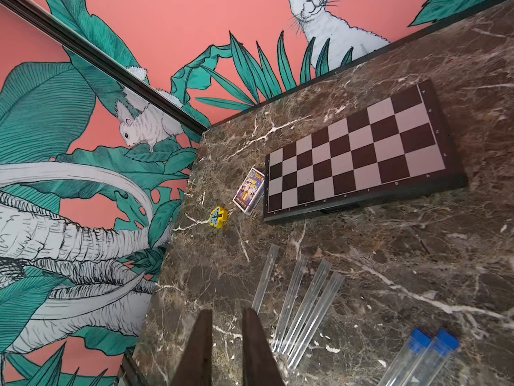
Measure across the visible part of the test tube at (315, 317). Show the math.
True size: about 15.2 cm
Endpoints: (288, 369), (340, 274)
Size in pixels = sqrt((340 - 288)^2 + (369 - 274)^2) = 108 px
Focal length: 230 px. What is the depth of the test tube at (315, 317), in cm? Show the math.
Distance = focal length * true size / size in pixels = 230 * 15.2 / 108 = 32.4 cm
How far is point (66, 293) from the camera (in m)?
0.617
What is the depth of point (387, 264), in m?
0.298
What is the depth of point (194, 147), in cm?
89.5
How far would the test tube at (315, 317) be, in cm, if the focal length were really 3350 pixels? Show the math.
Distance = focal length * true size / size in pixels = 3350 * 15.2 / 108 = 471.5 cm
